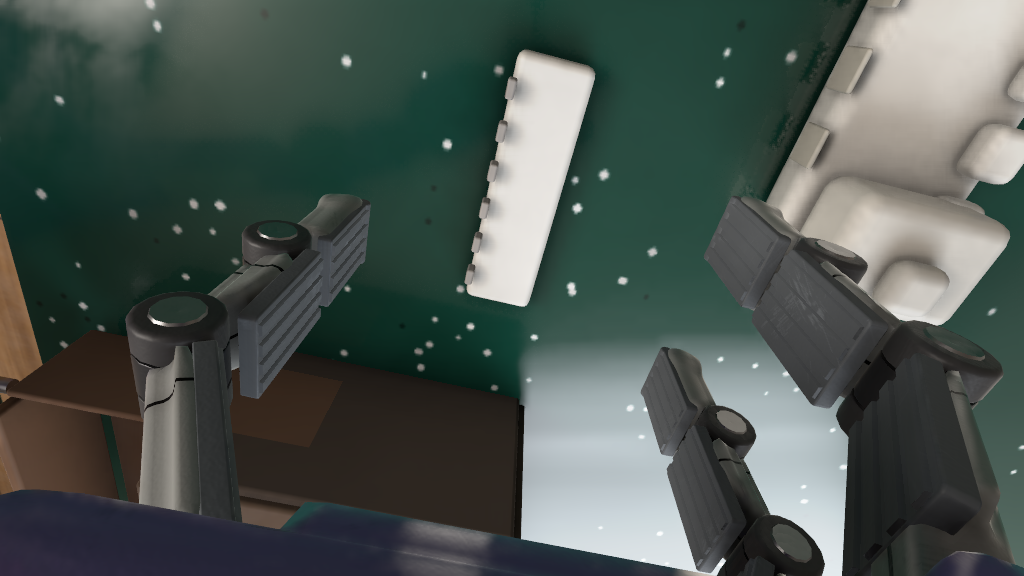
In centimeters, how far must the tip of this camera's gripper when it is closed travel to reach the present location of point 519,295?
20.2

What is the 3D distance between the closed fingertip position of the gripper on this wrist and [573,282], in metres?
0.217

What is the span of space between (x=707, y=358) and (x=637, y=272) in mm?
95

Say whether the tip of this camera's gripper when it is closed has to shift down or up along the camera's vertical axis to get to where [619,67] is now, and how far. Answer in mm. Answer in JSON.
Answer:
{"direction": "up", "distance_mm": 126}

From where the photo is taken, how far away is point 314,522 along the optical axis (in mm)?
38

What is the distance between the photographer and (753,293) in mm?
125

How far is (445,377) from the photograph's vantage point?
40.7 centimetres

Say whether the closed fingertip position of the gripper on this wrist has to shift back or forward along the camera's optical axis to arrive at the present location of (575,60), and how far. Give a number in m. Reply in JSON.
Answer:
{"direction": "forward", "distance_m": 0.144}

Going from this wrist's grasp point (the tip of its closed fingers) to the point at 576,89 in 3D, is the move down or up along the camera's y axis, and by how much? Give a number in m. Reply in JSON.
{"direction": "up", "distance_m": 0.110}

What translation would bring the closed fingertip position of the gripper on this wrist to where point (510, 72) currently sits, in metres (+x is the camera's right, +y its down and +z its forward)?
(-0.005, -0.125, 0.148)

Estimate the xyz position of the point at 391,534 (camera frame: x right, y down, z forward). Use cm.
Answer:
(-0.9, 1.9, 3.9)

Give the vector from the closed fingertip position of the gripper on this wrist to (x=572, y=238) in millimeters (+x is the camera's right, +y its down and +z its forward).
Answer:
(37, -33, 197)

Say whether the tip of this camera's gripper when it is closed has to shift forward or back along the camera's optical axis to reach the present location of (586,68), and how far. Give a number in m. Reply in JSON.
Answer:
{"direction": "forward", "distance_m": 0.133}

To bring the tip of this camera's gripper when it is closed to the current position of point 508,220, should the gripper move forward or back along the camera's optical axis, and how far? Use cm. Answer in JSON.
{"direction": "forward", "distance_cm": 17.6}

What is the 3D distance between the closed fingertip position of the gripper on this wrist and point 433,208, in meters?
0.206

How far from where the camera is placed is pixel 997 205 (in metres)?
0.321

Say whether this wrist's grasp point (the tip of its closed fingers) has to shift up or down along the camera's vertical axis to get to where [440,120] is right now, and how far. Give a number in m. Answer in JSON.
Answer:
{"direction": "up", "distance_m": 0.102}

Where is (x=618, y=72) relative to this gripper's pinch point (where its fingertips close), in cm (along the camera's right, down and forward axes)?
(5.7, -12.4, 14.6)

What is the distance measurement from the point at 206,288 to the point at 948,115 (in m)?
0.478

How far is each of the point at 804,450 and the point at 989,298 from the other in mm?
173
